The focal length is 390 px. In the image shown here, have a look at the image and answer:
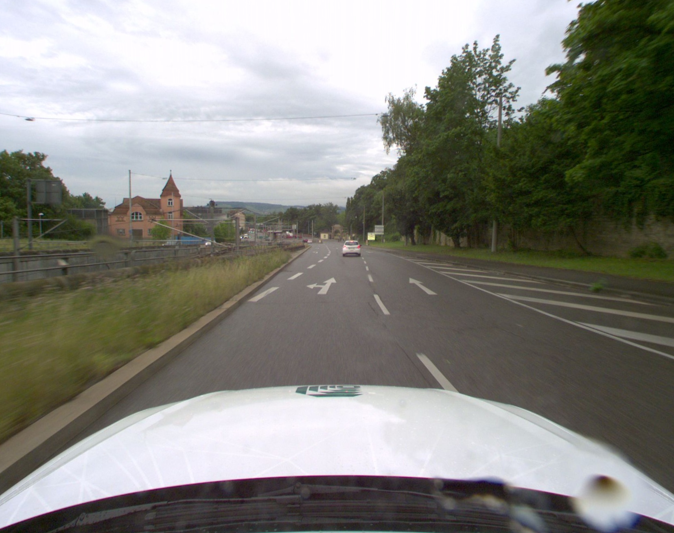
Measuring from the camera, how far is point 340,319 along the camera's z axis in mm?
7903

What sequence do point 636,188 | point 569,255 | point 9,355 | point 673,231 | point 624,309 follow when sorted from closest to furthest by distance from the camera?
point 9,355
point 624,309
point 673,231
point 636,188
point 569,255

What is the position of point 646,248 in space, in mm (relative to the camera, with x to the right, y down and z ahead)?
(14403, -891, 18960)

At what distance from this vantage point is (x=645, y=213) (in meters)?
18.7

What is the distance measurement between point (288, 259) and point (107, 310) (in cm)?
2145

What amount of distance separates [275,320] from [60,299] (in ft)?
12.2

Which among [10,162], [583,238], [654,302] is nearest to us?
[654,302]

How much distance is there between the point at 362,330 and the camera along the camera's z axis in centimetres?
673

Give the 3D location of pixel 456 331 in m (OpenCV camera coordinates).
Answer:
(2.02, 1.07, 6.87)

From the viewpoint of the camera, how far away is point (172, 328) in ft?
19.8

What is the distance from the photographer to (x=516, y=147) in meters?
21.7

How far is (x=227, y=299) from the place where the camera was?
9514 millimetres

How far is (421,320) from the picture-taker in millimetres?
7612

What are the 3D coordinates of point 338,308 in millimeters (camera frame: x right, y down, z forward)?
(27, 923, 9024)

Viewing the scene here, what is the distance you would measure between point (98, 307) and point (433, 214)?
115 feet

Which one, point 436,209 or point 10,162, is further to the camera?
point 10,162

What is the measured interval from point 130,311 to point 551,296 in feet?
33.0

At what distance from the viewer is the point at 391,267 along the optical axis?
22.6 meters

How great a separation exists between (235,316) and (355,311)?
2.55 metres

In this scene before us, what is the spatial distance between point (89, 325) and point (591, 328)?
25.3ft

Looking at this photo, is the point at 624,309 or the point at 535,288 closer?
the point at 624,309

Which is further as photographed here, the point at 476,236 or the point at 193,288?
the point at 476,236

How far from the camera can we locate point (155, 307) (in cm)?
670
